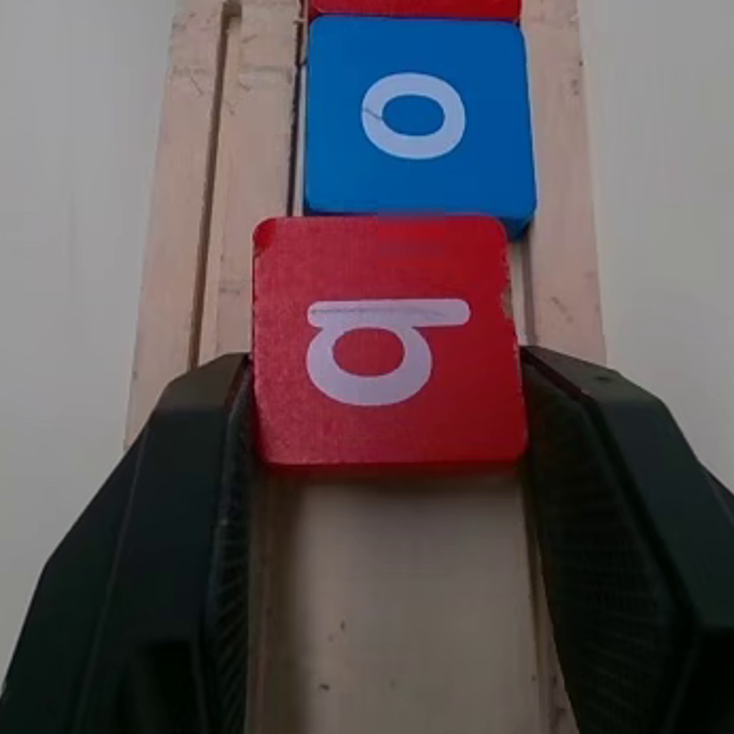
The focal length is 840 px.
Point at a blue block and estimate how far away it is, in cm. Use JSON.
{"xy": [416, 100], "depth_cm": 11.2}
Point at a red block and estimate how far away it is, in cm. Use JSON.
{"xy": [387, 370], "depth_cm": 9.1}
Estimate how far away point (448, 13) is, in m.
0.116
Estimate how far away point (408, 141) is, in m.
0.110
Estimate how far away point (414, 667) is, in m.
0.092
